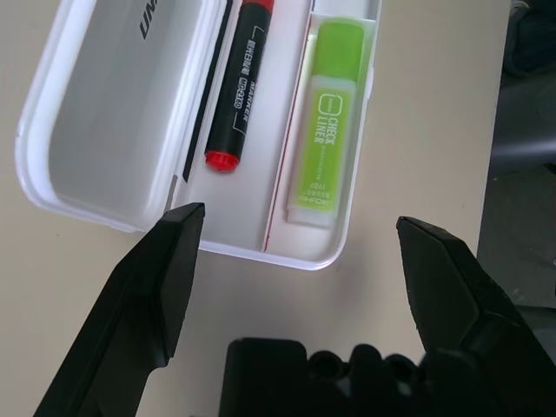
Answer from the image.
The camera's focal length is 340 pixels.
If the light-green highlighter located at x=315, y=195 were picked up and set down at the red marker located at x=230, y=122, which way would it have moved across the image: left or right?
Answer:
Left.
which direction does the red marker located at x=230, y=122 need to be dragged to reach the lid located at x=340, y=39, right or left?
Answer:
Right.
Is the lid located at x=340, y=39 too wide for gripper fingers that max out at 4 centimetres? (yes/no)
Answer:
No.
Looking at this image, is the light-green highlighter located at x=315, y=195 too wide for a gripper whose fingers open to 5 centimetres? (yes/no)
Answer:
No.
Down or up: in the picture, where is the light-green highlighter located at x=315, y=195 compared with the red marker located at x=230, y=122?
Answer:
Down.
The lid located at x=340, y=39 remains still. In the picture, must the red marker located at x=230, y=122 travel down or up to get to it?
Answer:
Up.
